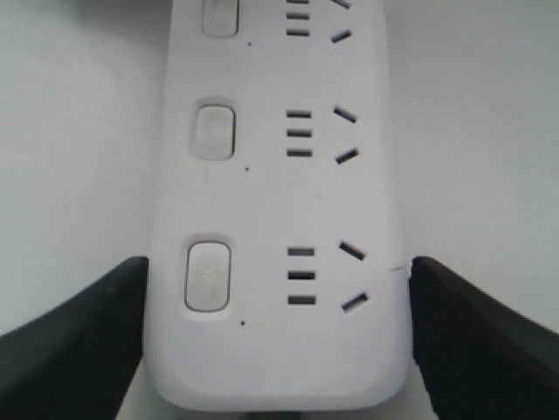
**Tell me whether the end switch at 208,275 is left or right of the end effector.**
left

